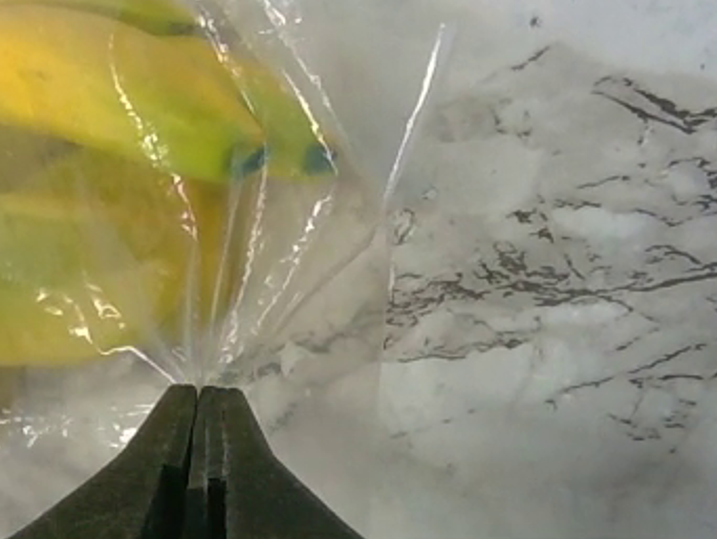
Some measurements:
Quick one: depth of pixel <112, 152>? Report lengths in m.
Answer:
I'd say 0.155m.
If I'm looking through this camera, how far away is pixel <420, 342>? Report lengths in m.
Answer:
0.188m.
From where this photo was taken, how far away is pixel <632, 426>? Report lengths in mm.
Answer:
Close to 164mm.
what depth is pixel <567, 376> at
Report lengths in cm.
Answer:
It's about 17.1cm away.
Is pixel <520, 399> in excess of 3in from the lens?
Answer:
yes
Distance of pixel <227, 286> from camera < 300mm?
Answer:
yes
